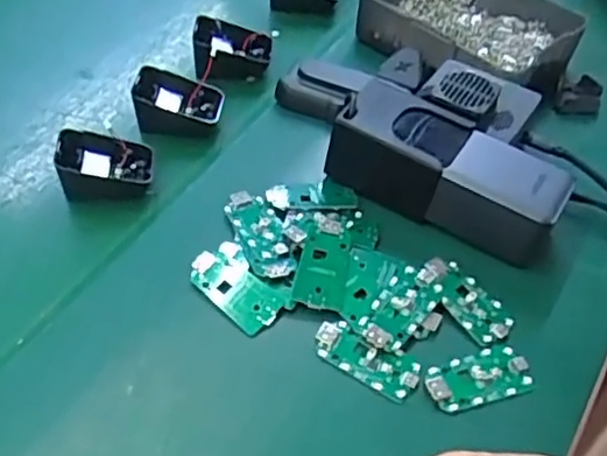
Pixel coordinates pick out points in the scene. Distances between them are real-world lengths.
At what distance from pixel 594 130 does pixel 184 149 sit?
1.078 feet

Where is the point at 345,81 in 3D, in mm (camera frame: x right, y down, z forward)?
(32, -114, 562)

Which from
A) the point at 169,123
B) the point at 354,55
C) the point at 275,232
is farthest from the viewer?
the point at 354,55

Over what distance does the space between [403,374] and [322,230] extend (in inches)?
4.37

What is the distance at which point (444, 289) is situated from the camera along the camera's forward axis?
18.15 inches

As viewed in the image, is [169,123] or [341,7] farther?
[341,7]

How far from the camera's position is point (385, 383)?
1.383 feet

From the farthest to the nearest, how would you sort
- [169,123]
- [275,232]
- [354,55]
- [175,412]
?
[354,55] → [169,123] → [275,232] → [175,412]

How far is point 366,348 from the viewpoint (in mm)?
433

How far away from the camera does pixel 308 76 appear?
568mm

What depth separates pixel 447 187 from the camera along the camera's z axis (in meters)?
0.47

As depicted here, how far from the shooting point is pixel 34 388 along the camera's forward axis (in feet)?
1.32

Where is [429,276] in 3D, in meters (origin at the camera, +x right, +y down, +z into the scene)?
(0.080, 0.032, 0.462)

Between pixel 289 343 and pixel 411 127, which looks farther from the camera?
pixel 411 127

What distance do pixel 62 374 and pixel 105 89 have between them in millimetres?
283

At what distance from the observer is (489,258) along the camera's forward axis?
0.49m

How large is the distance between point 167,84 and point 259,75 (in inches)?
3.59

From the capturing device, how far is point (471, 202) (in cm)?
47.5

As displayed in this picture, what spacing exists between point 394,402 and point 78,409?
7.18 inches

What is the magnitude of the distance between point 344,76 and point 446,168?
0.14 meters

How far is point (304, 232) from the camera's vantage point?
1.552 ft

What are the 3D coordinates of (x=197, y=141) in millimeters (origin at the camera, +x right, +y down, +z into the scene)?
(-85, -69, 567)

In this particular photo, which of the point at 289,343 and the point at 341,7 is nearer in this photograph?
the point at 289,343
